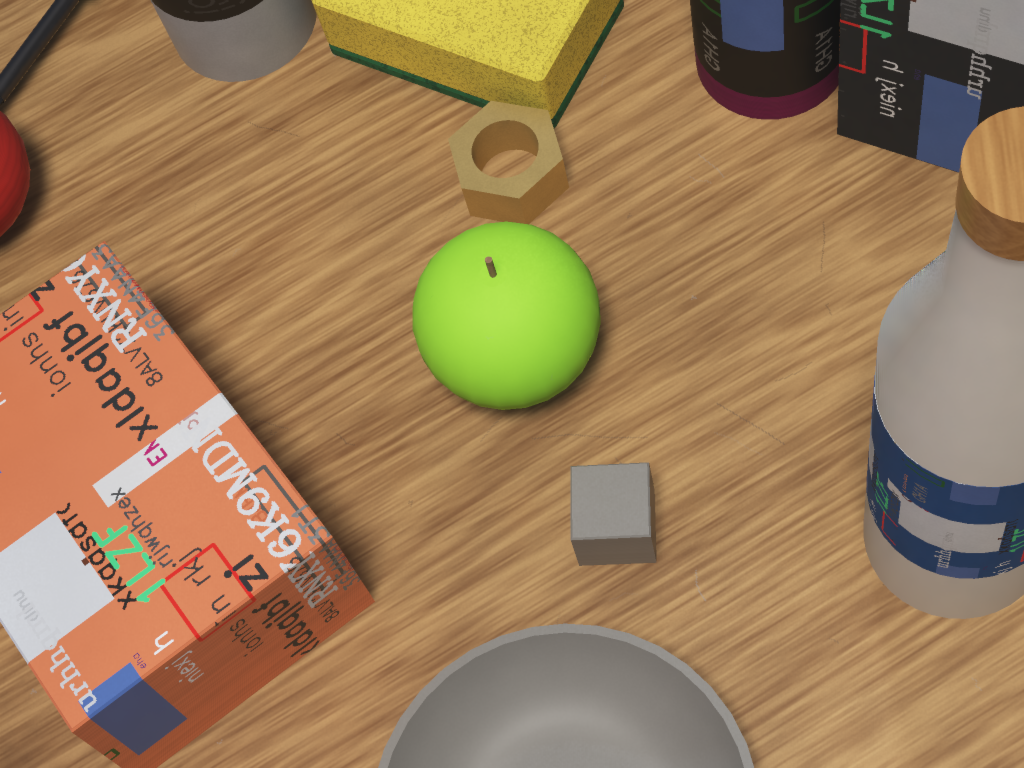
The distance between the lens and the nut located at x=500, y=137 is 69.4 cm.
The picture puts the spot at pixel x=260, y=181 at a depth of 71.2 cm.
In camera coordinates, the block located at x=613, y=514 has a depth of 60.6 cm.
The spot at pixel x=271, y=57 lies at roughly 72.6 cm from the camera.
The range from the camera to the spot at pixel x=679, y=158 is 69.0 cm.
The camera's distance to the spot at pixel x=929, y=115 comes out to 64.6 cm.
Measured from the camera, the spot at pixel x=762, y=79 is 66.8 cm away.
